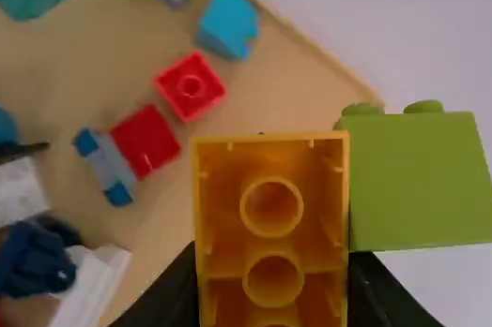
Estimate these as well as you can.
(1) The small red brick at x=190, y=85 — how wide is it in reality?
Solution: 1.3 in.
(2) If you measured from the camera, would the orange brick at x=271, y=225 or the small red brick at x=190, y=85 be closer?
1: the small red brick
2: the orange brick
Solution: 2: the orange brick
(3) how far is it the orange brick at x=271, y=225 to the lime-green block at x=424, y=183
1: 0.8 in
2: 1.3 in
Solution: 2: 1.3 in
